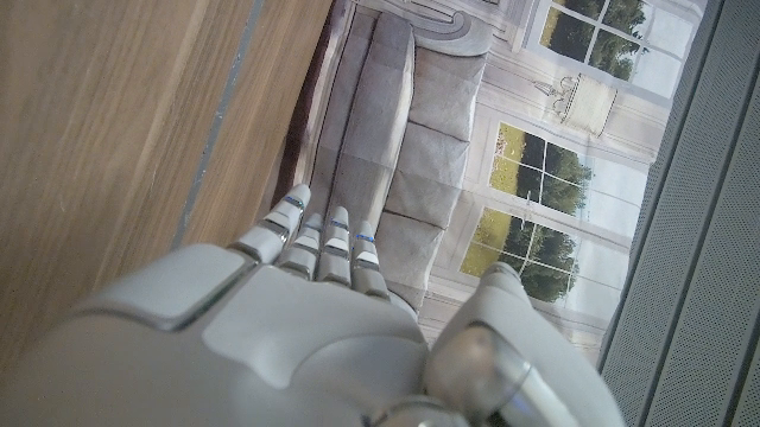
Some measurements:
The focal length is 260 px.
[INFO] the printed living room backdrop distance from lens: 65.2 cm
